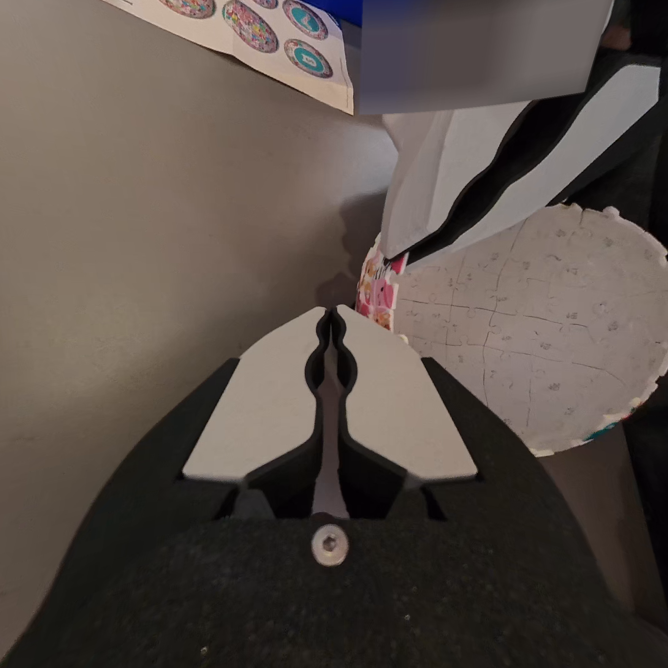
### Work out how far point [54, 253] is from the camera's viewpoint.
~13.8 centimetres

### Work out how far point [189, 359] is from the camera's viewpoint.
~14.9 centimetres

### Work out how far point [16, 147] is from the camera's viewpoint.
~14.4 centimetres

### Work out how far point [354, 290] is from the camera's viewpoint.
~21.0 centimetres

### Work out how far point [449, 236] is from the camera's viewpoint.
~10.7 centimetres

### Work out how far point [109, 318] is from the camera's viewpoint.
~13.9 centimetres

